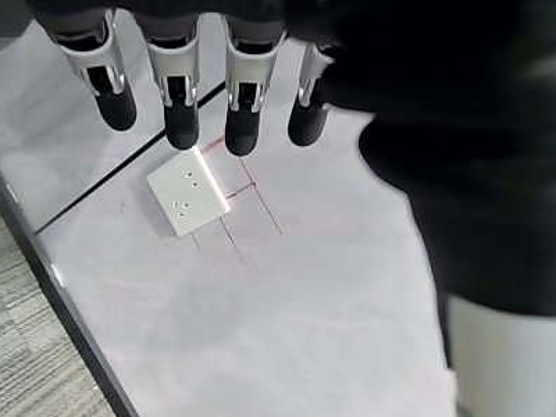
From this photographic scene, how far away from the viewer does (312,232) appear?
46.5 cm

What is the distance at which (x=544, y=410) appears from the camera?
68 millimetres

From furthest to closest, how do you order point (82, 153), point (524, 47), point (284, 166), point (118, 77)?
1. point (82, 153)
2. point (284, 166)
3. point (118, 77)
4. point (524, 47)

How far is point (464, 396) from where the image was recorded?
0.074 meters

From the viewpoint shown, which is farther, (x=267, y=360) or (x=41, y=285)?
(x=41, y=285)

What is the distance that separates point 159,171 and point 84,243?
0.212 meters

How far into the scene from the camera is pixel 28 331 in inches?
25.50

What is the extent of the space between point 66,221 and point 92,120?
0.600 ft

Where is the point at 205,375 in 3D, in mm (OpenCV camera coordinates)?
(-103, 234, 598)

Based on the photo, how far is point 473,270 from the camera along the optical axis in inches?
2.45

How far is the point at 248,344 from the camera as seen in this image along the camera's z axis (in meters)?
0.546

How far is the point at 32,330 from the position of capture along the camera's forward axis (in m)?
0.653

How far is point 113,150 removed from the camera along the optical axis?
1.857 feet

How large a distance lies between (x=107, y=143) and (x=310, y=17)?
22.03 inches

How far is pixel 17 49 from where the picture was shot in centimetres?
60.0

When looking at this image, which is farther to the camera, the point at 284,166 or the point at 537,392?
the point at 284,166

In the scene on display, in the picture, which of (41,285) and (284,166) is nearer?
(284,166)

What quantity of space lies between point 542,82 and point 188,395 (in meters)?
0.665

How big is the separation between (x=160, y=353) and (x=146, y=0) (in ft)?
2.052

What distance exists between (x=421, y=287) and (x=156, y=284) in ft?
1.142

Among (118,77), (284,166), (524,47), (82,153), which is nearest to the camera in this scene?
(524,47)

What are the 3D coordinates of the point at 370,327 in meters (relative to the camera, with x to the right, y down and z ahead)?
(0.093, 0.123, 0.463)

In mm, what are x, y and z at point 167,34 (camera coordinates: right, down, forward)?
(-31, -48, 118)
